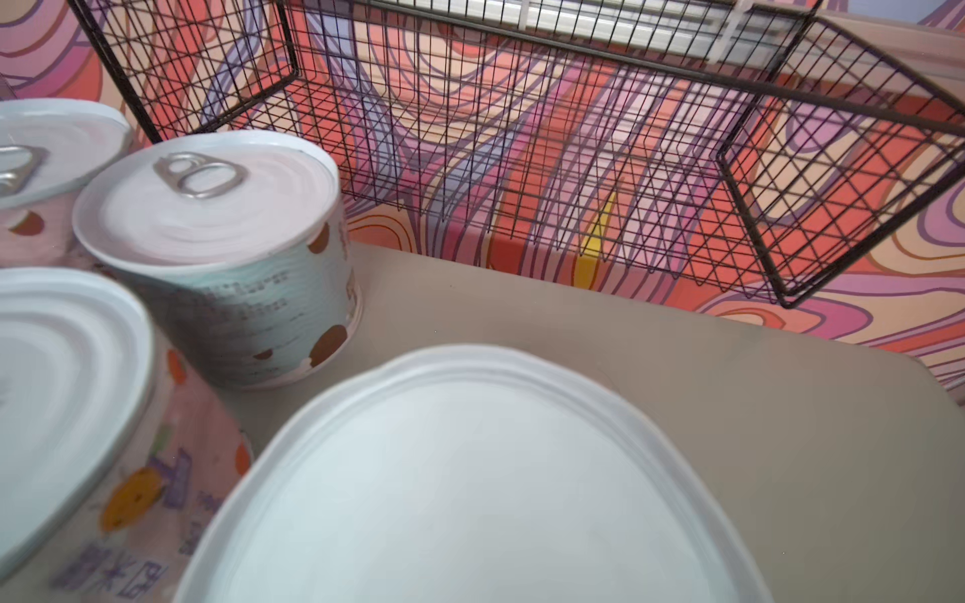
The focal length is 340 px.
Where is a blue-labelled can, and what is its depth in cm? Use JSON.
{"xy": [212, 220], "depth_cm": 10.7}
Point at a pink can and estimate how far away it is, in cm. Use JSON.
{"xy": [125, 450], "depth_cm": 6.4}
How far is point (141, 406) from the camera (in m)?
0.068
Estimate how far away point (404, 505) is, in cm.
9.4
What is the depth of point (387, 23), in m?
0.296
